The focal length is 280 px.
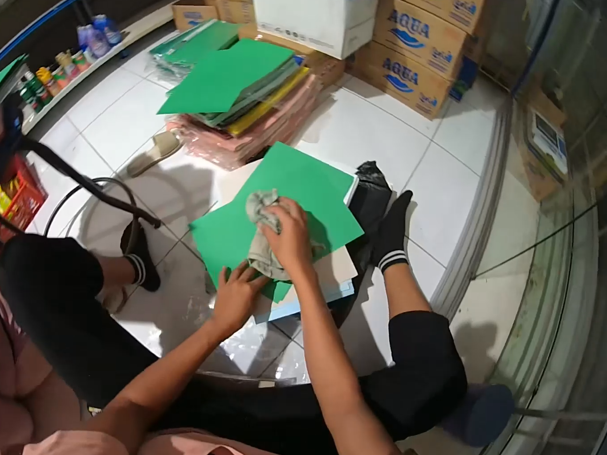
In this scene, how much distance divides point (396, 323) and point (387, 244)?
0.199m

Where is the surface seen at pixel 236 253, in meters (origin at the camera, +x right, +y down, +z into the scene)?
(-0.136, 0.054, 0.546)

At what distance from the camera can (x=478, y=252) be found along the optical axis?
0.554 metres

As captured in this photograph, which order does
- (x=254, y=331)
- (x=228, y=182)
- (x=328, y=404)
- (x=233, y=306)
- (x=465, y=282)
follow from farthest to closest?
1. (x=228, y=182)
2. (x=254, y=331)
3. (x=465, y=282)
4. (x=233, y=306)
5. (x=328, y=404)

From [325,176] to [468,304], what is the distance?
44.4 cm

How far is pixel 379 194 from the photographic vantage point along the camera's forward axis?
2.329 feet

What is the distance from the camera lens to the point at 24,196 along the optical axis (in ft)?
2.096

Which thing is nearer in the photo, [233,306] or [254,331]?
[233,306]

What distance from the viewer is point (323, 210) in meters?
0.592

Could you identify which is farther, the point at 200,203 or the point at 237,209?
the point at 200,203

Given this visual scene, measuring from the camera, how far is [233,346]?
1.950 ft

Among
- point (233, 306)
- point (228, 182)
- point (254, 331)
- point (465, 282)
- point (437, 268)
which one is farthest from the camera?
point (228, 182)

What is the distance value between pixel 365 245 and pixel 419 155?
0.394 meters

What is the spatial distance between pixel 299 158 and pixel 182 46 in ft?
2.335

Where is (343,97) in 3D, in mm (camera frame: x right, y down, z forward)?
(160, -469, 916)

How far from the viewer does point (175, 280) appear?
0.637 metres

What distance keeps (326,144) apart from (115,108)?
0.950 m

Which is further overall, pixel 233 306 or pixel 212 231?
pixel 212 231

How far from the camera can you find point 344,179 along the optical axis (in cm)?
63.4

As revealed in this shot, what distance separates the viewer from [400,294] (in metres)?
0.559

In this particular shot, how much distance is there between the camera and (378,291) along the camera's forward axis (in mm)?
624

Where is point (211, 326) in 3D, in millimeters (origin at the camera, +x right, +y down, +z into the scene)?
(-143, 160, 401)

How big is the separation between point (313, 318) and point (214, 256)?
0.257 meters
